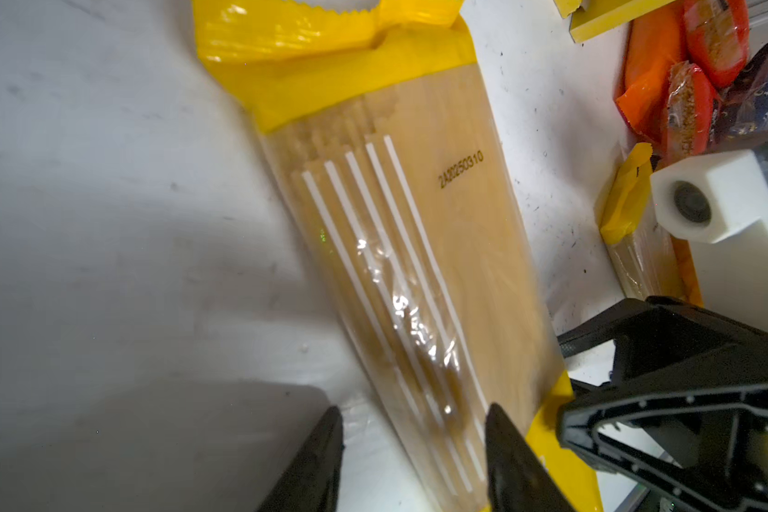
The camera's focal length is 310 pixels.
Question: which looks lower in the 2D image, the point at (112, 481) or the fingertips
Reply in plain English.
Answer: In the 2D image, the point at (112, 481) appears lower than the fingertips.

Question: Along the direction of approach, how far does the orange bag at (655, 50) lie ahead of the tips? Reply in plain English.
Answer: Ignoring sideways offset, the orange bag at (655, 50) is ahead of the fingertips along the tool axis by 9.8 in.

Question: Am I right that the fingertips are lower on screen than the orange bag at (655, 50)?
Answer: Yes.

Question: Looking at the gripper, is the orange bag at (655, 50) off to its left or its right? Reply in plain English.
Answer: Relative to my fingers, the orange bag at (655, 50) is on my right.

